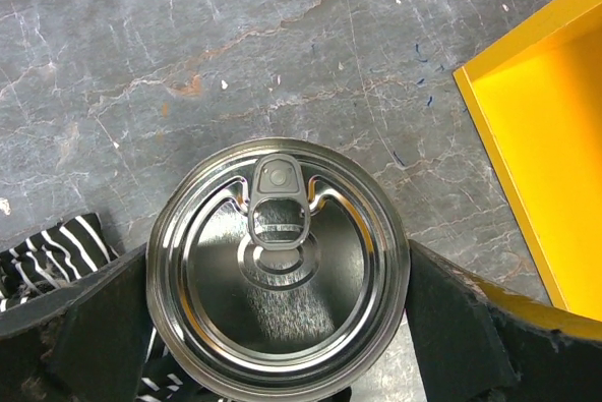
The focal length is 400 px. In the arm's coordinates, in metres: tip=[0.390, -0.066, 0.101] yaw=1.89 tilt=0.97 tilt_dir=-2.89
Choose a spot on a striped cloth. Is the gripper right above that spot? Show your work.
Striped cloth: at (67, 251)
Where the gripper would land: (280, 249)
Error right in the image ≈ -0.106 m
Error up in the image ≈ -0.003 m
Image right, in the arm's axes = (cos(yaw), sin(yaw)) = (cos(1.89), sin(1.89)) = (-0.314, 0.949)
Image up, in the arm's axes = (-sin(yaw), cos(yaw)) = (-0.949, -0.314)
Move = error right × image right + error up × image up = -0.106 × (-0.314, 0.949) + (-0.003) × (-0.949, -0.314) = (0.036, -0.100) m
Target = tip + move = (0.390, -0.066) + (0.036, -0.100) = (0.426, -0.166) m
Length of the move = √(0.036² + (-0.100)²) = 0.106 m
Lined up (within 0.02 m)? 0.106 ≥ 0.02, so no
